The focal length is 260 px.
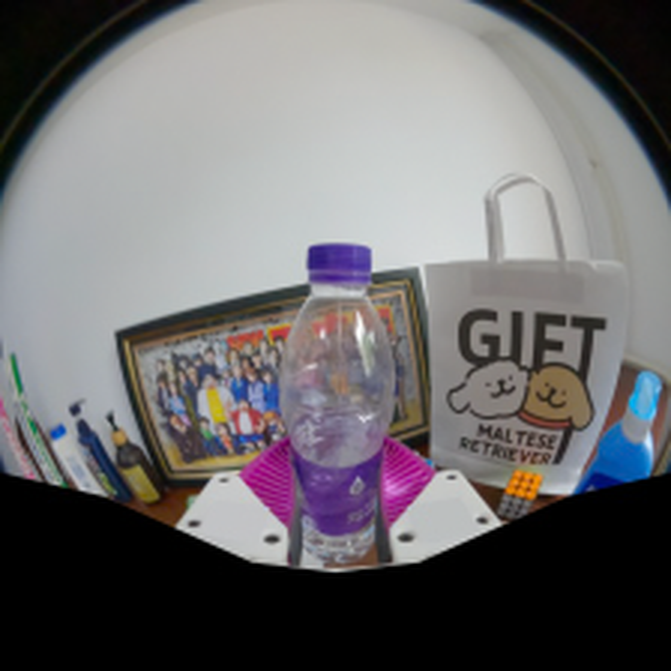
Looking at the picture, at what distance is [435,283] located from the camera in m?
0.336

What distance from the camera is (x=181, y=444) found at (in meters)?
0.413

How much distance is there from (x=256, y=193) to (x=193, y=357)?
0.333 meters

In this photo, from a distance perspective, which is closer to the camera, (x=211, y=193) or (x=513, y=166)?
(x=211, y=193)

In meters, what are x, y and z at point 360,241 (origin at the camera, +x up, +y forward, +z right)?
(0.182, 0.491, 0.047)

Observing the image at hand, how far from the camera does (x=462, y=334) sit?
0.323m

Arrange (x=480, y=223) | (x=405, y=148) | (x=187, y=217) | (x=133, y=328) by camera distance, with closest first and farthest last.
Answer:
(x=133, y=328) → (x=187, y=217) → (x=405, y=148) → (x=480, y=223)

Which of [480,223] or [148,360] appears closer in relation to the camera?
[148,360]

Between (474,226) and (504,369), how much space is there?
0.415 meters

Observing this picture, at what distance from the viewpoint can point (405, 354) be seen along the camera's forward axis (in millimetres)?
483

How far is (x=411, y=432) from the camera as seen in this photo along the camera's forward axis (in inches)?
19.25

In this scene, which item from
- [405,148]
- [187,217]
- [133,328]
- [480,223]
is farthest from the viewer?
[480,223]

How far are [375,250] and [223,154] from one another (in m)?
0.388

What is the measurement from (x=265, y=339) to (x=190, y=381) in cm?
16.4

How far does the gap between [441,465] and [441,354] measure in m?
0.204

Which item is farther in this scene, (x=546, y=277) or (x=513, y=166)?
(x=513, y=166)

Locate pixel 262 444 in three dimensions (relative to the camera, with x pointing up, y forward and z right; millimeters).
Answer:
(-203, 437, -138)

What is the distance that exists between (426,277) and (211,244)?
15.26 inches

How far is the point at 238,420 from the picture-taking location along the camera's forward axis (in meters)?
0.431

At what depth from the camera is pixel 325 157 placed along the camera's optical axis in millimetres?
451

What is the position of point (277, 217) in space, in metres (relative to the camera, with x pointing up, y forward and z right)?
(0.222, 0.455, -0.114)

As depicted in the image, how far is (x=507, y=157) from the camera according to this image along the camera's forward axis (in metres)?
0.532

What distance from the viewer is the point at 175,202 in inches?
15.95
